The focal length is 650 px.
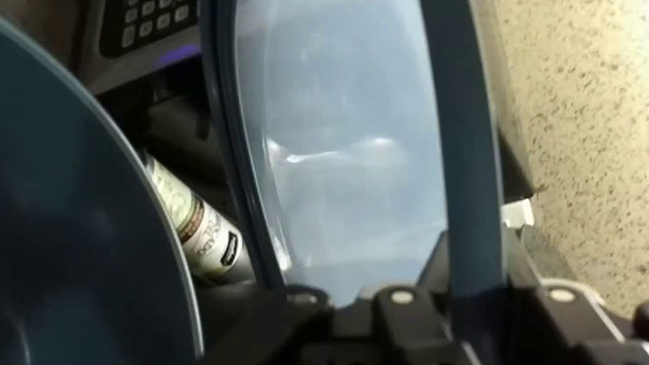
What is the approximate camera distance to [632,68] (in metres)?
0.678

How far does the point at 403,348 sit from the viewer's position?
0.105 meters

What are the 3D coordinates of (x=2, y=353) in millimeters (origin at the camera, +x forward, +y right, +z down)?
(340, -166, 88)

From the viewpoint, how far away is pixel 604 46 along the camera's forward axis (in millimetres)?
703

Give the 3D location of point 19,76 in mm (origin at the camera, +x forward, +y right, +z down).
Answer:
(303, -137, -48)

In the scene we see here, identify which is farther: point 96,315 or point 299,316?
point 96,315

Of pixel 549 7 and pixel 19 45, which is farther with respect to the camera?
pixel 549 7

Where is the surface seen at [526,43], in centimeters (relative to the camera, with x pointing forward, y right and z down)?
(74.7, 23.3, -16.0)

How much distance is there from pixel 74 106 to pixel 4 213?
2.62 inches

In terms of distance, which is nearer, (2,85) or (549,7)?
(2,85)

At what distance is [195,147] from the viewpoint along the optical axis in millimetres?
531

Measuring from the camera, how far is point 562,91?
70.4 cm

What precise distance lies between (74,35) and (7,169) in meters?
0.215

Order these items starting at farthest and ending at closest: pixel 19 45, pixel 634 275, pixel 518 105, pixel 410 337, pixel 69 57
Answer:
pixel 518 105
pixel 634 275
pixel 69 57
pixel 19 45
pixel 410 337

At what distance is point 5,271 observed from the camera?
339 mm

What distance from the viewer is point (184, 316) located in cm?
33.3

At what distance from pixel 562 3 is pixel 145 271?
1.986 ft

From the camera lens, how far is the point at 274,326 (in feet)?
0.381

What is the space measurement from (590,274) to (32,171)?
0.501 m

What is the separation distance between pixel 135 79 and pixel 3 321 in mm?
169

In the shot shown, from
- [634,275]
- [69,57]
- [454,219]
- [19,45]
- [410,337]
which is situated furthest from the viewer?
[634,275]

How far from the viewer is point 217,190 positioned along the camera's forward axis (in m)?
0.575

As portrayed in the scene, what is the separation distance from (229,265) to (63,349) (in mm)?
208
